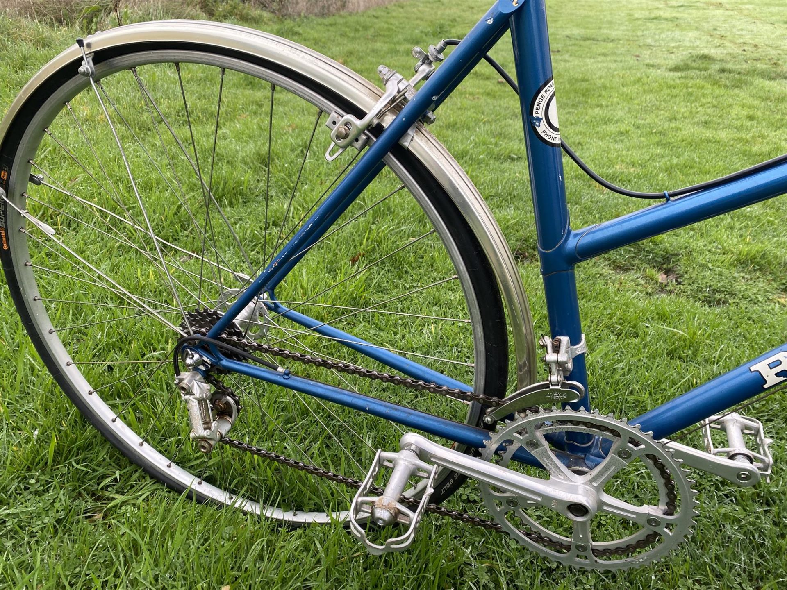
Figure out the length of the large chainring at pixel (x=608, y=480). Answer in metres. 0.208 m
Depth of the crank arm at pixel (x=509, y=478) from the viewer in metres? 0.647 m
The crank arm at pixel (x=509, y=478) — real length in metres? 0.192 m
What length does the pedal at pixel (x=390, y=500) have in metres? 0.104 m
Report the depth value at the large chainring at pixel (x=608, y=480). Answer in metres. 0.640 m
